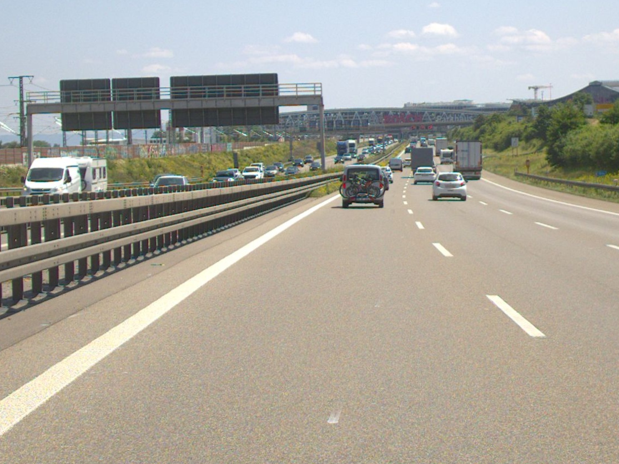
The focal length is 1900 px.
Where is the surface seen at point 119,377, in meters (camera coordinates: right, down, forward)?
(-1.39, 1.06, 14.01)

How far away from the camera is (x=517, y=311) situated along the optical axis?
20967 millimetres

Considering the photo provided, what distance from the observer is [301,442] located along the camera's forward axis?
35.2 ft

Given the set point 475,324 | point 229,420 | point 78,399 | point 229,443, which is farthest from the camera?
point 475,324

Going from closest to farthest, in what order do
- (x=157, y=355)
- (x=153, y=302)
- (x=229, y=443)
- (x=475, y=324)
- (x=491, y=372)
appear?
(x=229, y=443)
(x=491, y=372)
(x=157, y=355)
(x=475, y=324)
(x=153, y=302)

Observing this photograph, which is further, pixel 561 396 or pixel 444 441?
pixel 561 396

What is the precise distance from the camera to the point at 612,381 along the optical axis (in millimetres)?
13882

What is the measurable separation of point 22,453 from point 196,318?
8.94 metres

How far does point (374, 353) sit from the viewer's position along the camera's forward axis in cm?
1594

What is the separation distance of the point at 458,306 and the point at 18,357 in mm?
7223

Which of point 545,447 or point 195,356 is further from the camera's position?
point 195,356

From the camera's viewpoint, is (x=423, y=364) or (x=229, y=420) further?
(x=423, y=364)

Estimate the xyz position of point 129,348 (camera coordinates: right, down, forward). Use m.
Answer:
(-1.54, 0.99, 16.29)

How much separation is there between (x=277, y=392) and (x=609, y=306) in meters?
9.25

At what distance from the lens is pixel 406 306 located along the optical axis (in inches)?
844

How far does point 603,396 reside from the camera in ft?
42.6

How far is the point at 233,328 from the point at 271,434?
746 centimetres

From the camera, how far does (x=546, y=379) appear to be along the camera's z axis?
14059 mm

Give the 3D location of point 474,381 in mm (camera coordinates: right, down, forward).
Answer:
(1206, 1082, 13885)

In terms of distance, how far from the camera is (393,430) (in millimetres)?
11276

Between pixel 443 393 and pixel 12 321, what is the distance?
7153mm

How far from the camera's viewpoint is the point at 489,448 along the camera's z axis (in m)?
10.5

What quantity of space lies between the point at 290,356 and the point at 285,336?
2.02 metres
